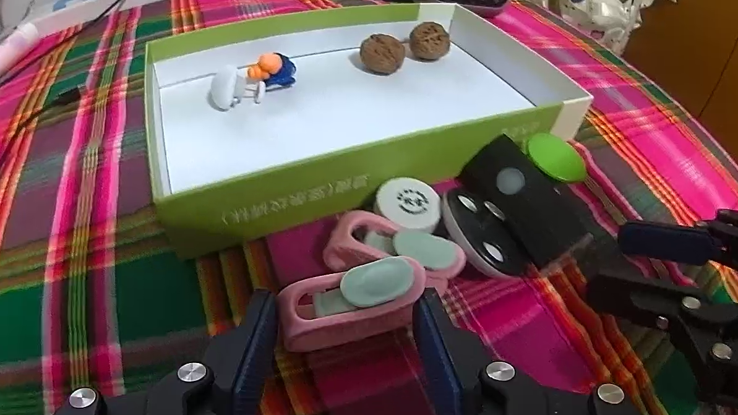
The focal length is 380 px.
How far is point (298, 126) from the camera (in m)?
0.204
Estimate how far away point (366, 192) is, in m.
0.159
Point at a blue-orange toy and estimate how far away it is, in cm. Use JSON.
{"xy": [274, 70], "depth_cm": 21.7}
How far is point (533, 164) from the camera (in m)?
0.156
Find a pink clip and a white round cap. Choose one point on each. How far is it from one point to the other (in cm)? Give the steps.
Pink clip: pixel (346, 251), depth ~ 13.3 cm
White round cap: pixel (404, 201), depth ~ 15.0 cm
Offset in the image plane ~ 2.9 cm
Depth offset = 15.0 - 13.3 = 1.7 cm
Total distance = sqrt(offset in the image plane**2 + depth offset**2) = sqrt(2.9**2 + 1.7**2) = 3.4 cm
